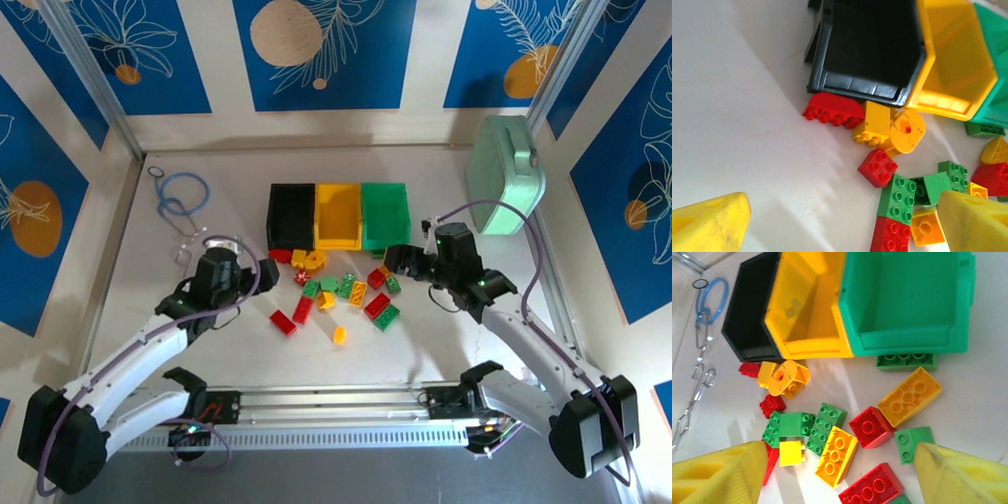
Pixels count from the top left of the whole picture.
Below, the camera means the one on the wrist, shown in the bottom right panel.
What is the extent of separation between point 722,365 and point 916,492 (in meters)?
0.467

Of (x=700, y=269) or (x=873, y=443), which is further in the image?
(x=700, y=269)

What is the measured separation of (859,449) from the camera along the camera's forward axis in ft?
0.824

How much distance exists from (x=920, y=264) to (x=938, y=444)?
0.223 m

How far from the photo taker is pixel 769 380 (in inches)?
12.85

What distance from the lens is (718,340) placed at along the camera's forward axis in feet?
1.714

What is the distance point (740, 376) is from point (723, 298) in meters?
0.276

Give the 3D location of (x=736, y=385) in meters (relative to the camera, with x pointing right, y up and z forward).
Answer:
(-0.213, -0.015, 0.427)

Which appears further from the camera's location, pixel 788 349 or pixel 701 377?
pixel 701 377

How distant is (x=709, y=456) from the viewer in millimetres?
75

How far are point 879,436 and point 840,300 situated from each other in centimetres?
14.8

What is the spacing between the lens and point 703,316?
0.607m

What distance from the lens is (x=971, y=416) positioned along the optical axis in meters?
0.200

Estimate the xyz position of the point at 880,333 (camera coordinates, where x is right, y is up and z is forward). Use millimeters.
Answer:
(45, 48, 223)

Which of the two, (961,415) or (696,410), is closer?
(961,415)

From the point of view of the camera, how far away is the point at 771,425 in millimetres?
314

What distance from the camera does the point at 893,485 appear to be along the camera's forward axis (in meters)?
0.202
